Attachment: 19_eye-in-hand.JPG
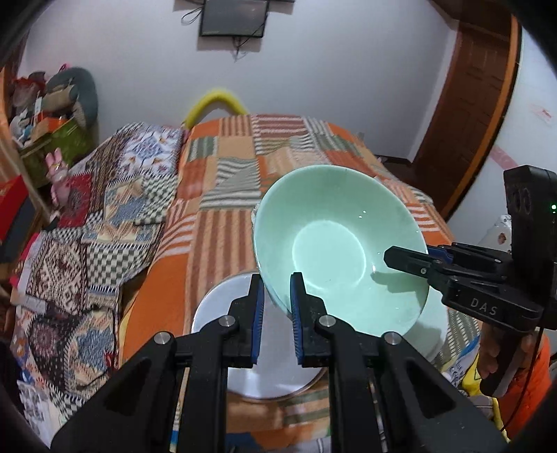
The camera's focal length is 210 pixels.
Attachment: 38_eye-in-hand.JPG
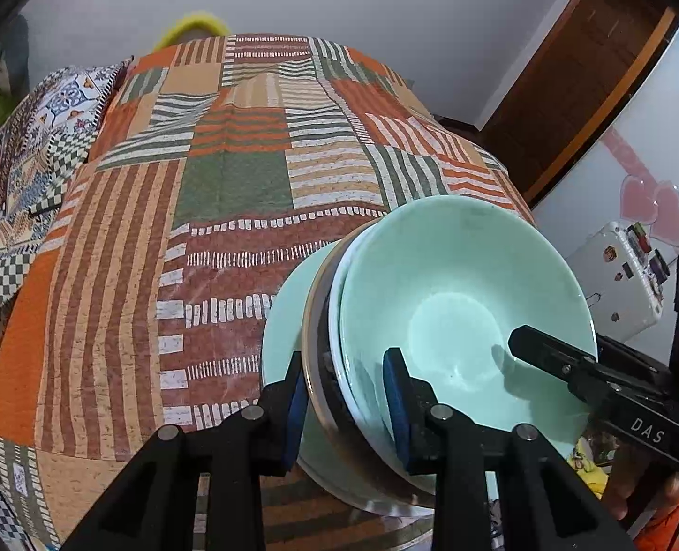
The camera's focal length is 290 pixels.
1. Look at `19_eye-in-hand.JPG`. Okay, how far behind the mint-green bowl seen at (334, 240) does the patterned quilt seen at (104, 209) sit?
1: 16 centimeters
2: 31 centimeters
2
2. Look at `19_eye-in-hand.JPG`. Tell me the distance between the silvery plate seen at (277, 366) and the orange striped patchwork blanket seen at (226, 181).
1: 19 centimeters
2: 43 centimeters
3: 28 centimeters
2
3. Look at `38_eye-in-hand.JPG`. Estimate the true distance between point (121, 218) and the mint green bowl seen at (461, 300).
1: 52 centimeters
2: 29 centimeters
2
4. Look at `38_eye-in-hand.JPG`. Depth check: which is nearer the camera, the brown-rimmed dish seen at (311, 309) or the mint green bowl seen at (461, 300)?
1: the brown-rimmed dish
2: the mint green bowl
1
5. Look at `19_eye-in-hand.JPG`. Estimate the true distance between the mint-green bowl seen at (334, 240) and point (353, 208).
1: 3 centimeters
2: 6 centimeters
1
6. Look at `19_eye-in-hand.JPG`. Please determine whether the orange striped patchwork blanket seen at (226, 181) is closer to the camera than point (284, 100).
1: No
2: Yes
2
